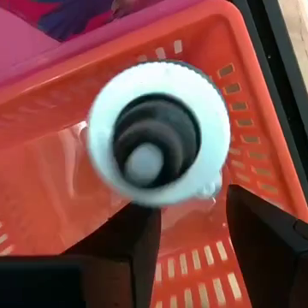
The approach-axis offset between the TCP and the orange slotted plastic bin at (x=12, y=213) is 3.5 cm.
Aligning the TCP with the white-capped bottle at (x=157, y=133) requires a shift to the left.
To reach the orange slotted plastic bin at (x=12, y=213), the hand has to go left.
To point right at the orange slotted plastic bin at (x=12, y=213), the image-frame shift for the gripper is down.
